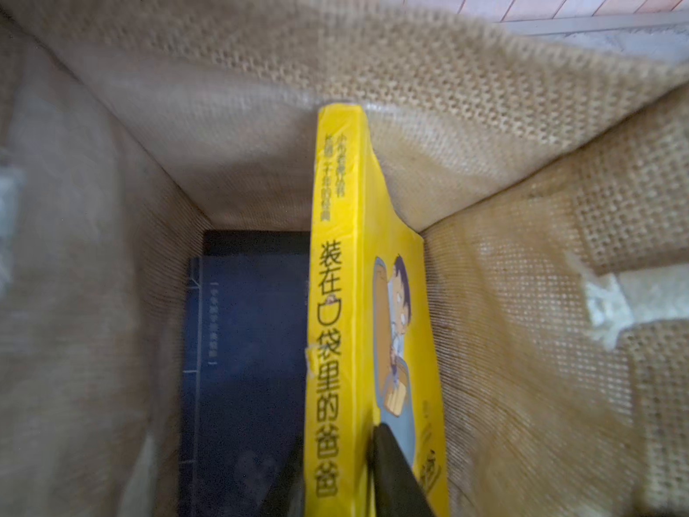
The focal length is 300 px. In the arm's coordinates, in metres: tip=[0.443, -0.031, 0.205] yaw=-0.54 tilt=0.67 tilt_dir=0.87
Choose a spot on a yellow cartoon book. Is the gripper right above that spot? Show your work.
Yellow cartoon book: at (372, 376)
Where the gripper would land: (343, 437)
Error right in the image ≈ 0.006 m
Error up in the image ≈ 0.020 m
Image right, in the arm's axes = (cos(yaw), sin(yaw)) = (cos(-0.54), sin(-0.54)) = (0.858, -0.514)
Image up, in the arm's axes = (-sin(yaw), cos(yaw)) = (0.514, 0.858)
Move = error right × image right + error up × image up = 0.006 × (0.858, -0.514) + 0.020 × (0.514, 0.858) = (0.015, 0.014) m
Goal = tip + move = (0.443, -0.031) + (0.015, 0.014) = (0.458, -0.017) m
Length of the move = √(0.015² + 0.014²) = 0.021 m
Lined up (within 0.02 m)? 0.021 ≥ 0.02, so no
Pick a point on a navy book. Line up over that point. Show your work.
Navy book: at (247, 281)
Where the gripper would land: (343, 437)
Error right in the image ≈ -0.051 m
Error up in the image ≈ 0.060 m
Image right, in the arm's axes = (cos(yaw), sin(yaw)) = (cos(-0.54), sin(-0.54)) = (0.858, -0.514)
Image up, in the arm's axes = (-sin(yaw), cos(yaw)) = (0.514, 0.858)
Move = error right × image right + error up × image up = -0.051 × (0.858, -0.514) + 0.060 × (0.514, 0.858) = (-0.013, 0.078) m
Goal = tip + move = (0.443, -0.031) + (-0.013, 0.078) = (0.430, 0.047) m
Length of the move = √((-0.013)² + 0.078²) = 0.079 m
Lined up to begin with (within 0.02 m)? 0.079 ≥ 0.02, so no
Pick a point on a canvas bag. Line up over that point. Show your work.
Canvas bag: at (546, 149)
Where the gripper would land: (343, 437)
Error right in the image ≈ 0.058 m
Error up in the image ≈ 0.082 m
Image right, in the arm's axes = (cos(yaw), sin(yaw)) = (cos(-0.54), sin(-0.54)) = (0.858, -0.514)
Image up, in the arm's axes = (-sin(yaw), cos(yaw)) = (0.514, 0.858)
Move = error right × image right + error up × image up = 0.058 × (0.858, -0.514) + 0.082 × (0.514, 0.858) = (0.092, 0.041) m
Goal = tip + move = (0.443, -0.031) + (0.092, 0.041) = (0.535, 0.010) m
Length of the move = √(0.092² + 0.041²) = 0.101 m
Lined up to begin with (within 0.02 m)? 0.101 ≥ 0.02, so no
